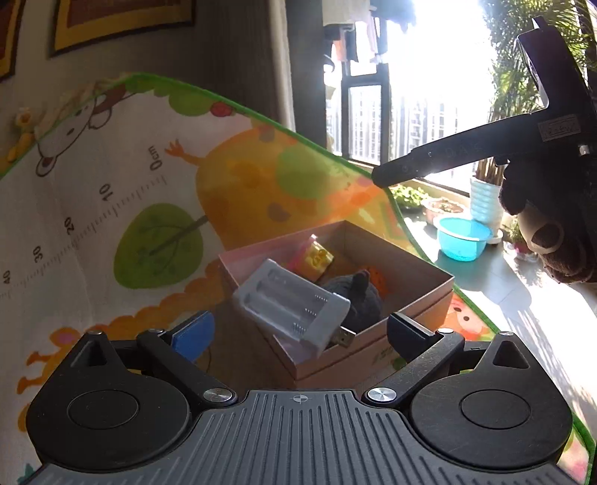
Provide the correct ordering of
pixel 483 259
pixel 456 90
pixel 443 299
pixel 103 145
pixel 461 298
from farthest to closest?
1. pixel 456 90
2. pixel 483 259
3. pixel 103 145
4. pixel 461 298
5. pixel 443 299

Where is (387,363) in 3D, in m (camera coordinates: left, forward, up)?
(-0.086, 0.245, -0.114)

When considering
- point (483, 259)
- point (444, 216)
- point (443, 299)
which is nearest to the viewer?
point (443, 299)

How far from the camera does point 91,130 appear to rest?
1.298ft

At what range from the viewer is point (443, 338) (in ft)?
0.28

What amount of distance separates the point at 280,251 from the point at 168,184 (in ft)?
0.75

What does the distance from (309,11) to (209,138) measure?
2.949ft

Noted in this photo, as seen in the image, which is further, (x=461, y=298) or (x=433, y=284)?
(x=461, y=298)

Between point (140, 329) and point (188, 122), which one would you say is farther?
point (188, 122)

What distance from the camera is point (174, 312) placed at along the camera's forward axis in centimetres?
33.6

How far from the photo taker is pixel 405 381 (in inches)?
2.62

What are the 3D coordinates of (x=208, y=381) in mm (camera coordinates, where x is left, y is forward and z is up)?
(25, 68, -37)

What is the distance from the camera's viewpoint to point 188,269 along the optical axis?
40.7 cm

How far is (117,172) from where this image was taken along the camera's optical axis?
39.8 centimetres

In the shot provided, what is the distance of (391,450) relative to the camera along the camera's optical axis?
0.140 ft

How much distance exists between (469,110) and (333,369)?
2462 mm

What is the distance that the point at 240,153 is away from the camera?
0.46 meters

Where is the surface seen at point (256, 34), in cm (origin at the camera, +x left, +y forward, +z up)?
(12.2, 63.9, 62.4)

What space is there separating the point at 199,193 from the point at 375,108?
2806 millimetres

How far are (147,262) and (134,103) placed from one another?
315 mm

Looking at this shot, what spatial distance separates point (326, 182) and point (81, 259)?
465mm

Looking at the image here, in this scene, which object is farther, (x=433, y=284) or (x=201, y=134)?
(x=201, y=134)

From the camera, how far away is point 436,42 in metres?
1.62
